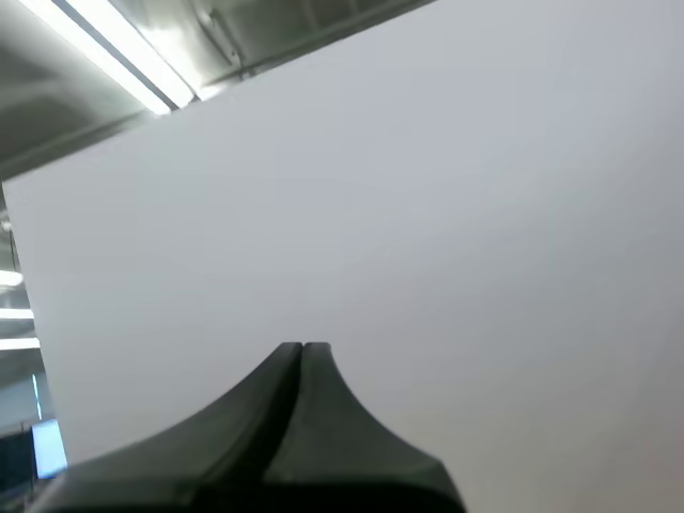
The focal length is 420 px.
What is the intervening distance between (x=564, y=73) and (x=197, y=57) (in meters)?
2.43

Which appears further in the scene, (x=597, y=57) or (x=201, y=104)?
(x=201, y=104)

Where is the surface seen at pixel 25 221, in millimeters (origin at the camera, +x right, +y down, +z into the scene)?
(-461, -48, 584)

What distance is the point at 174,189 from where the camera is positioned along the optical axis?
1.817ft

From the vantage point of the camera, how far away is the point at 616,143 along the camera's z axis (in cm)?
47.6

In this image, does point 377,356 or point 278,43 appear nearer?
point 377,356

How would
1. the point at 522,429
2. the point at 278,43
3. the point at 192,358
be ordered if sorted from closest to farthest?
the point at 522,429 < the point at 192,358 < the point at 278,43

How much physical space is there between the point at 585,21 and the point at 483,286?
13.56 inches

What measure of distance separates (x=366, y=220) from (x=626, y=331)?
316mm

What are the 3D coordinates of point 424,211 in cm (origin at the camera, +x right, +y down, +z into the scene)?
(9.0, -5.3, 50.0)

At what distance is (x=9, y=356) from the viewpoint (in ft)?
10.66

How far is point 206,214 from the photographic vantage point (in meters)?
0.54

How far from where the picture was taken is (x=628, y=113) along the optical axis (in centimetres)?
47.7

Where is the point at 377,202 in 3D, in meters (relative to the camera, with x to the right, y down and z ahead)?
(0.034, -0.065, 0.510)

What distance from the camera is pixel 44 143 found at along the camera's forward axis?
2.70 metres

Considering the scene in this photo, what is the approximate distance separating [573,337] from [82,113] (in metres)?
3.01

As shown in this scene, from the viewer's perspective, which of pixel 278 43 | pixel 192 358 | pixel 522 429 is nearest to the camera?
pixel 522 429

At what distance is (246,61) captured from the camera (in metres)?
2.56

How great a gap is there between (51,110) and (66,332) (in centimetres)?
257.6

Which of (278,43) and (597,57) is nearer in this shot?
(597,57)

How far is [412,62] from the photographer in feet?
1.72

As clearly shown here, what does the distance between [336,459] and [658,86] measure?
595 millimetres

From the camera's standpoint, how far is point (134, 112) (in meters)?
2.70
